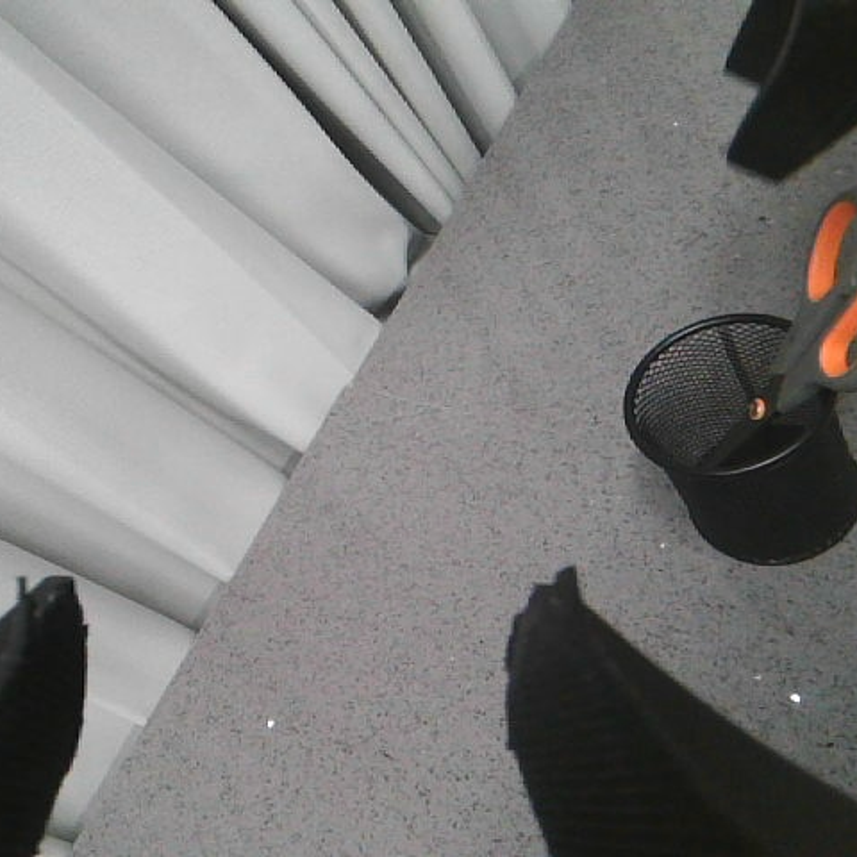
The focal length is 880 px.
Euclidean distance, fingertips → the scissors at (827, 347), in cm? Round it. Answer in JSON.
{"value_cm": 32}

